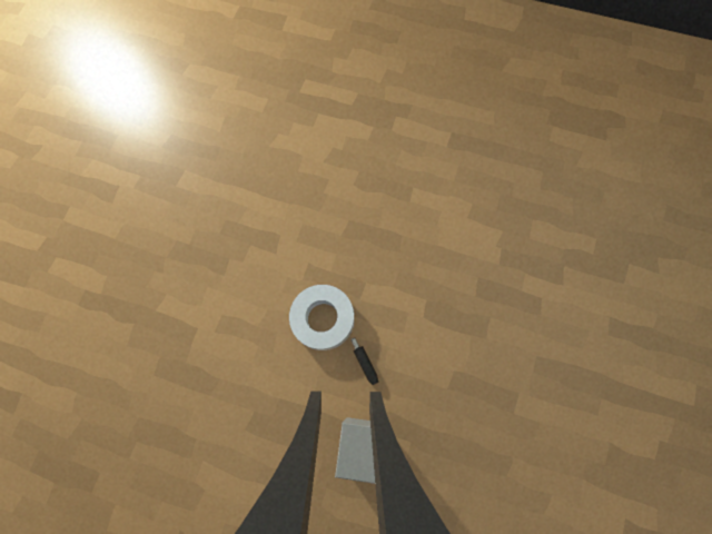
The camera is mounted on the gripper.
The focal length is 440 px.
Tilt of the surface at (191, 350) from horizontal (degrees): 0°
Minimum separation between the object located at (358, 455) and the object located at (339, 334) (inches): 3 inches
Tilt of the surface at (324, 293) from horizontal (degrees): 0°
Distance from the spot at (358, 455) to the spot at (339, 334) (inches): 5 inches
